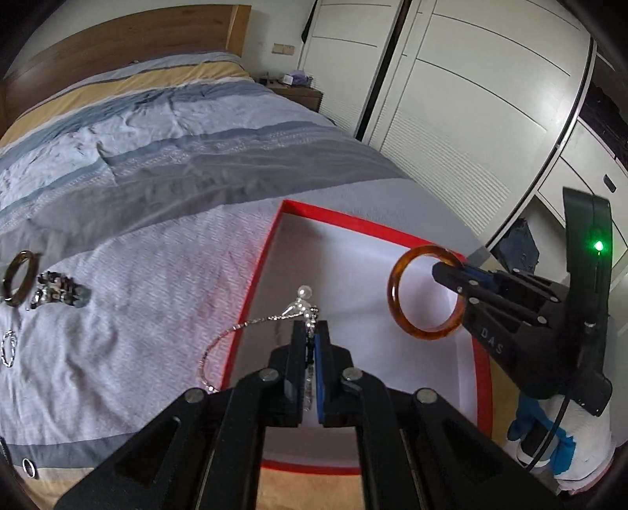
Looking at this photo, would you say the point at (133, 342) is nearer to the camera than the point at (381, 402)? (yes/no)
no
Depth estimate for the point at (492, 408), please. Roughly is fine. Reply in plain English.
Close to 0.16 meters.
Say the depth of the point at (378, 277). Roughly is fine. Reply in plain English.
Roughly 0.23 meters.
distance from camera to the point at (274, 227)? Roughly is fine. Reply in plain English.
The depth is 0.20 meters.
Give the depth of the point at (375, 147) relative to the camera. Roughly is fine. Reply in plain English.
I'd say 1.18 meters.
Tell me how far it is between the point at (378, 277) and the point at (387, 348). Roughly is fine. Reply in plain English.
Around 0.07 meters, point to point.
